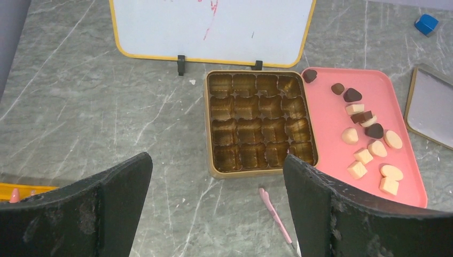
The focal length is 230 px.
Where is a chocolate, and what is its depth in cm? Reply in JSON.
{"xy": [351, 96], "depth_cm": 47.9}
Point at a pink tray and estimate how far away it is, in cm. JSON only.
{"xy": [329, 117], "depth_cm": 47.2}
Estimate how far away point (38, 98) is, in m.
0.40
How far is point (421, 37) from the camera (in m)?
0.59
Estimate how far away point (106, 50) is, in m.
0.45
